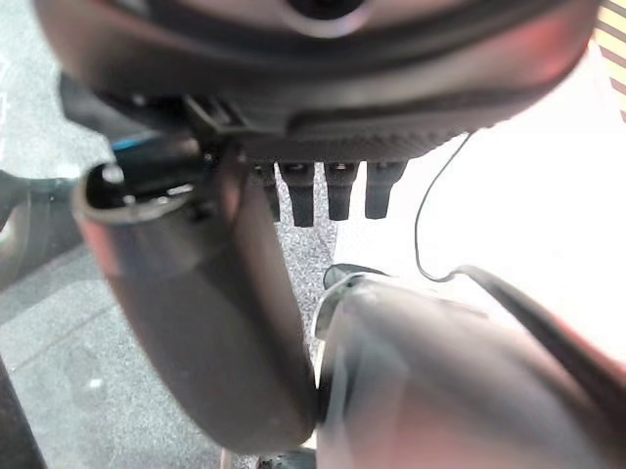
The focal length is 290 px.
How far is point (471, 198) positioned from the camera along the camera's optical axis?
0.523 meters

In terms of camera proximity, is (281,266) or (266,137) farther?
(281,266)

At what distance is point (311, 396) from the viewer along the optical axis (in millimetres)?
103

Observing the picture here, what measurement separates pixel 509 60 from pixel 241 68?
0.041 metres

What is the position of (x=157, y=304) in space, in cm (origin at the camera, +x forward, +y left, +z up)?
(6.4, 3.3, -1.4)

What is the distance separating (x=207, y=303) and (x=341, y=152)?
47mm

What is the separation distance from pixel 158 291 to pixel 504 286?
0.363 ft

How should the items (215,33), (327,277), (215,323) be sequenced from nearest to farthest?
(215,33)
(215,323)
(327,277)

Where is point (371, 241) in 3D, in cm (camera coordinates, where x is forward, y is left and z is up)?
(52.5, -11.0, -0.1)

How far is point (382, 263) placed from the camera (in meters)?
0.519

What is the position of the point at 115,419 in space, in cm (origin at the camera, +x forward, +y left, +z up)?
(56.9, 37.8, -35.0)

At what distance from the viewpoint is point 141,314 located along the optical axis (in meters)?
0.066

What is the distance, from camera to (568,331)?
3.00 inches

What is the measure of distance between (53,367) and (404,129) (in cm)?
80.6

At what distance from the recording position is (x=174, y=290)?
0.062 m

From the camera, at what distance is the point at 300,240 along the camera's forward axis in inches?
22.88

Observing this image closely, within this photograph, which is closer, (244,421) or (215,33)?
(215,33)

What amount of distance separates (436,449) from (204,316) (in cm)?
6.3

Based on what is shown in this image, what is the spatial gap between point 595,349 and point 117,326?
69.8cm

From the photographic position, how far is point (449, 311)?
0.097m

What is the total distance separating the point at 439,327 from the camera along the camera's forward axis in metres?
0.091

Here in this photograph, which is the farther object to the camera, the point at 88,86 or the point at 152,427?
the point at 152,427

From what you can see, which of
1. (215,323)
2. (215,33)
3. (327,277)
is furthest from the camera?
(327,277)
